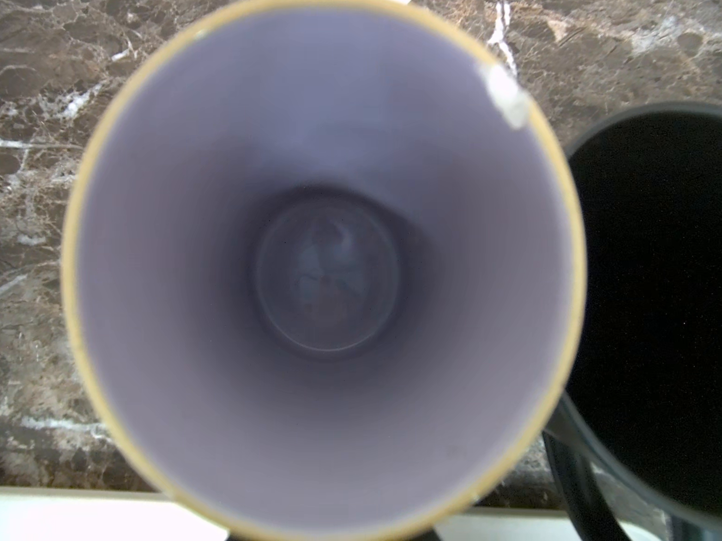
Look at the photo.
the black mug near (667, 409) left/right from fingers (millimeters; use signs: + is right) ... +108
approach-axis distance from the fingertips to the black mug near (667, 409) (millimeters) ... 6
